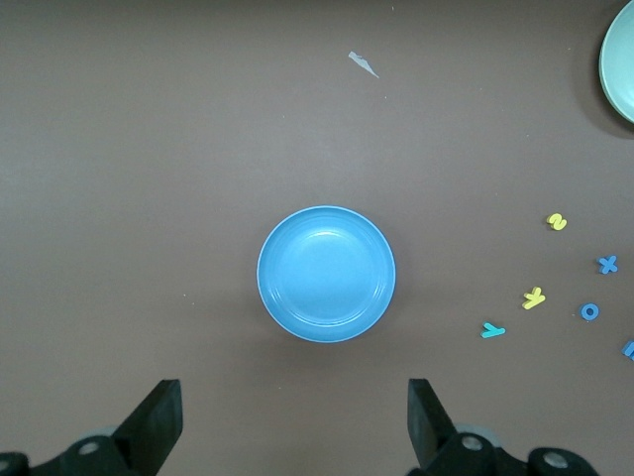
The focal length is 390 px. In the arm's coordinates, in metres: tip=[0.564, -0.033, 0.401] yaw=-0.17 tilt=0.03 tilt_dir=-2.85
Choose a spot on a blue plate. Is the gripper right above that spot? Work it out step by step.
Blue plate: at (325, 274)
Going straight down, the gripper lands at: (321, 256)
Error right in the image ≈ 0.006 m
Error up in the image ≈ -0.026 m
Image right, in the arm's axes = (cos(yaw), sin(yaw)) = (cos(-0.17), sin(-0.17)) = (0.986, -0.169)
Image up, in the arm's axes = (-sin(yaw), cos(yaw)) = (0.169, 0.986)
Move = error right * image right + error up * image up = 0.006 * (0.986, -0.169) + (-0.026) * (0.169, 0.986) = (0.002, -0.027) m
New position = tip + move = (0.564, -0.033) + (0.002, -0.027) = (0.566, -0.060) m
Distance to move = sqrt(0.002^2 + (-0.027)^2) = 0.027 m
Lined up (within 0.02 m)? 0.027 >= 0.02, so no
